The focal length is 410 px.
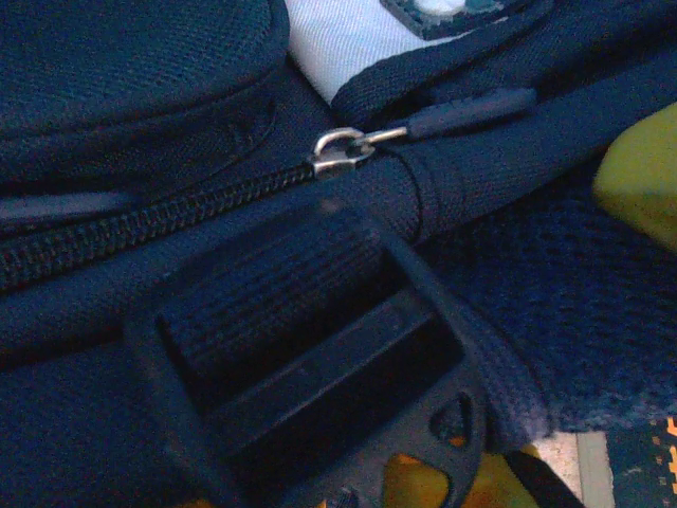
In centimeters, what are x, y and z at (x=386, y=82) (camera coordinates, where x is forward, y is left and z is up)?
(9.9, -1.2, 4.1)

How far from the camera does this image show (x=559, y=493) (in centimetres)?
5.6

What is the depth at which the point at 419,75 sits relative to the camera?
0.326ft

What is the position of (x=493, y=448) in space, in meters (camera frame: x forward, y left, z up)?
(0.063, -0.024, -0.030)

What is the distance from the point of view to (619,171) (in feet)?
0.221

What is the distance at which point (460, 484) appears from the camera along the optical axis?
0.057m

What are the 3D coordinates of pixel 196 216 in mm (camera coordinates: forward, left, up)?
(71, 25, 6)

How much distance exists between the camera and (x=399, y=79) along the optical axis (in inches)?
3.90

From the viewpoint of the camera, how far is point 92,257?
0.066 m

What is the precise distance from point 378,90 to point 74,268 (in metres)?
0.074

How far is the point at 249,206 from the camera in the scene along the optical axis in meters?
0.073

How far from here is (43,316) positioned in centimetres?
6.2

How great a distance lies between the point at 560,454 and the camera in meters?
0.191
